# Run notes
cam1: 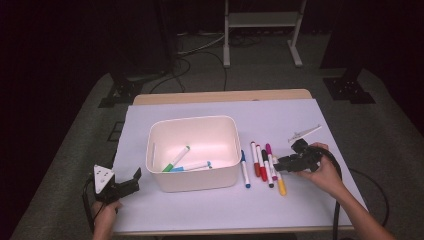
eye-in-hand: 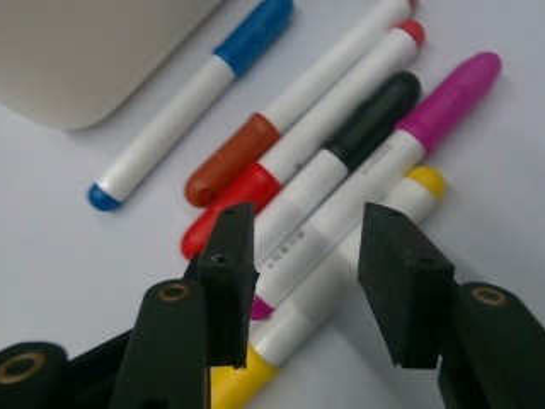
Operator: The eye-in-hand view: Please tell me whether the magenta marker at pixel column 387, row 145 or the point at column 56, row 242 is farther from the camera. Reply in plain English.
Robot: Looks like the point at column 56, row 242.
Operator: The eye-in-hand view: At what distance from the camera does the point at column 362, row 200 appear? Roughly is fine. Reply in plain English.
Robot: Roughly 0.14 m.
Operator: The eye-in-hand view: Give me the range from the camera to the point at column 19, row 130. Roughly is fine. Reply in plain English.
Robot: Depth: 0.21 m.
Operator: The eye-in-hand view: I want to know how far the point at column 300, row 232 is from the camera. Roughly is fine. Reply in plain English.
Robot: The point at column 300, row 232 sits about 0.14 m away.
